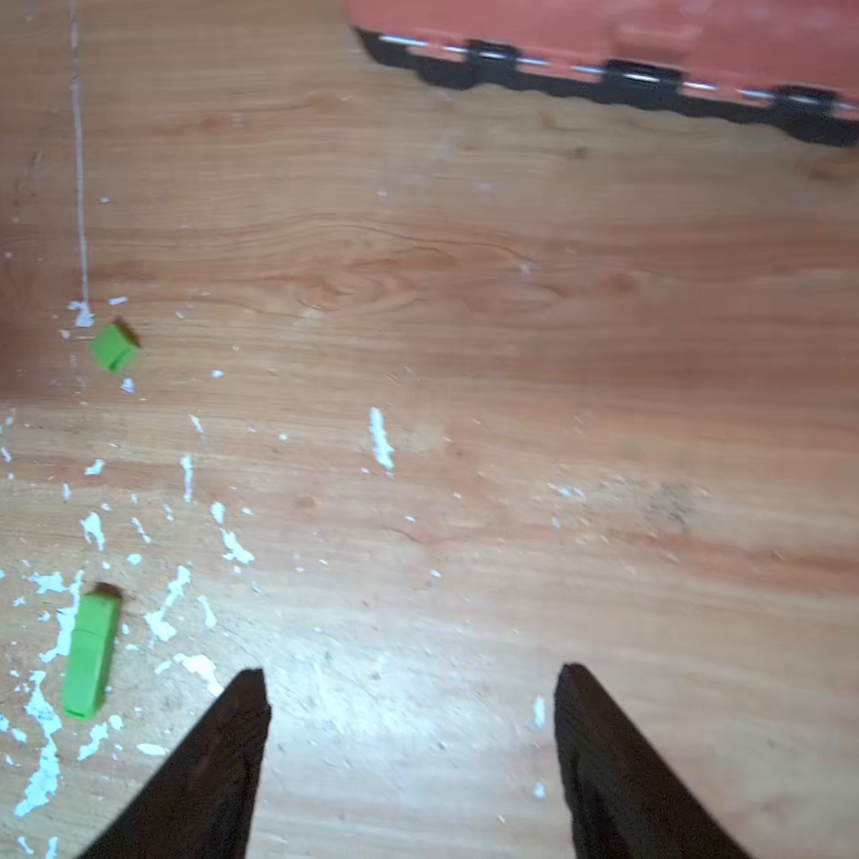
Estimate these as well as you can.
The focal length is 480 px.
I need to line up with the small green cover @ column 100, row 606. How far sideways in centimetres? Answer in JSON. Use signs: + is right.
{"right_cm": -16.2}
find the forward offset of the small green cover @ column 100, row 606 from the fingertips along the approach axis
Measure in centimetres. Answer in JSON.
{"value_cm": 11.7}
